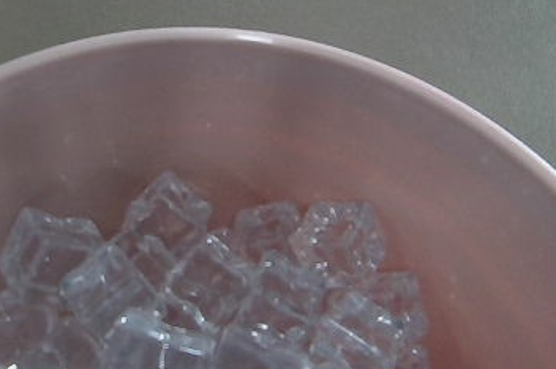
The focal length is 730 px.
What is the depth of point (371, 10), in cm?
27.4
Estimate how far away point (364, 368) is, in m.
0.192
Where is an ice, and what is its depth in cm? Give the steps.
Location: (46, 246)
Endpoints: (5, 245), (81, 261)
Apparent size = √((81 - 5)² + (261 - 245)²) = 78 px
Real size ≈ 2.2 cm
Depth = focal length · real size / apparent size = 730 · 2.2 / 78 = 20.6 cm
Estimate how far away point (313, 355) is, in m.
0.191
